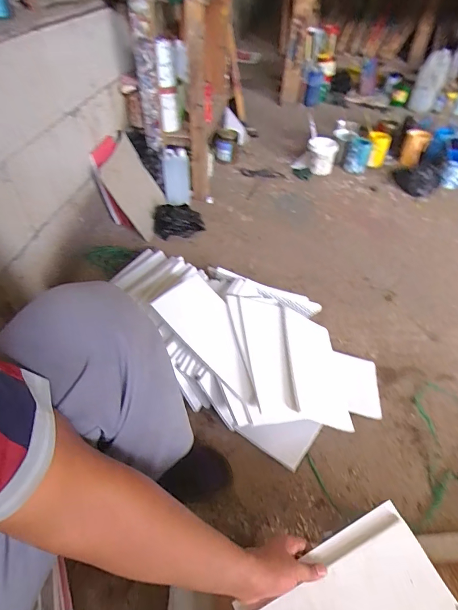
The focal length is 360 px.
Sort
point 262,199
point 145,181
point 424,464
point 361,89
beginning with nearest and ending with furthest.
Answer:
point 424,464
point 145,181
point 262,199
point 361,89

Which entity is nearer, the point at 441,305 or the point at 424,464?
the point at 424,464

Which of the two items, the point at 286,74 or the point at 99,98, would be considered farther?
the point at 286,74

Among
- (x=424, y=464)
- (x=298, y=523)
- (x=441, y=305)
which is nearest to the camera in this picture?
(x=298, y=523)

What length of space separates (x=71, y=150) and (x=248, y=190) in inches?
27.40

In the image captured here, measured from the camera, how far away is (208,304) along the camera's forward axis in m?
0.84

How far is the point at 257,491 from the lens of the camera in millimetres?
732

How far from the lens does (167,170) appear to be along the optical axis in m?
1.36

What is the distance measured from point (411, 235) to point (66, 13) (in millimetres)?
1227

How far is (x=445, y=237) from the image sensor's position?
1.29 metres

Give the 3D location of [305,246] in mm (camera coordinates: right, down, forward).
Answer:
(269, -207, 1258)

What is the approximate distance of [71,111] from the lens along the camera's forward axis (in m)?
0.99

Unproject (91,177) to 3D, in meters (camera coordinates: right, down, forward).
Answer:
(-0.432, -0.402, 1.125)

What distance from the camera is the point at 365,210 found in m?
1.42

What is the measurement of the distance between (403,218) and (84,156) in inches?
45.92

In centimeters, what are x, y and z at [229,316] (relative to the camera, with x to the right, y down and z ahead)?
(0.2, 2.6, 84.7)

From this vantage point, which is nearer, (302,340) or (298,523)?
(298,523)

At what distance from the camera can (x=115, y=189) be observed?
1.18m

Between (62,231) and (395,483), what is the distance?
41.93 inches

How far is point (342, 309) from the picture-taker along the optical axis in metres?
1.09

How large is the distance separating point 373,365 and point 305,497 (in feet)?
1.26

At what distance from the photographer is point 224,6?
3.830 feet

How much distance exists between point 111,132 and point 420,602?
1393mm
